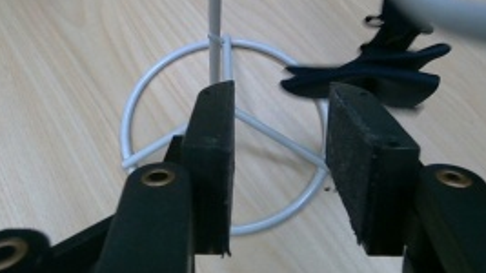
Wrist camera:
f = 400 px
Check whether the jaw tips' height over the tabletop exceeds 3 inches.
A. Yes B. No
A. Yes
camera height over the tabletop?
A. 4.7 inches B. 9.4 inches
B. 9.4 inches
